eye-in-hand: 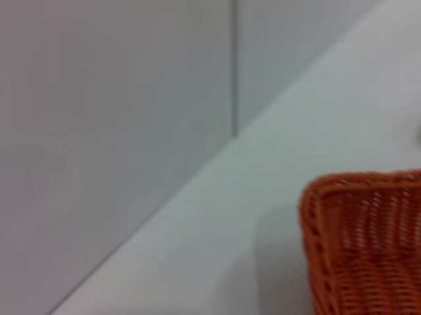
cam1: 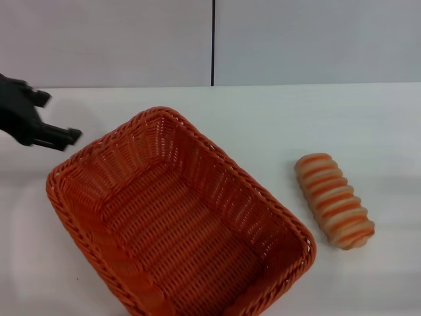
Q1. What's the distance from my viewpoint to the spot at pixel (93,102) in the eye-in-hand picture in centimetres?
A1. 27.1

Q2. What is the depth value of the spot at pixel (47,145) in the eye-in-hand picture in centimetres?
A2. 25.7

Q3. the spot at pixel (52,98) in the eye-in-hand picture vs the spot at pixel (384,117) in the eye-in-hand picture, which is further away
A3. spot at pixel (384,117) in the eye-in-hand picture

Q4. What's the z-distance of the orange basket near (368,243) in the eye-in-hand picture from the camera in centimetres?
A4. 35.3

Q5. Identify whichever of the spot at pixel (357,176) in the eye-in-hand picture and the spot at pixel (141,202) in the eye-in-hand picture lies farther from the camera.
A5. spot at pixel (141,202) in the eye-in-hand picture

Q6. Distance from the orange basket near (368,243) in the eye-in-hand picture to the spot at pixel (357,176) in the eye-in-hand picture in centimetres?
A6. 6.7

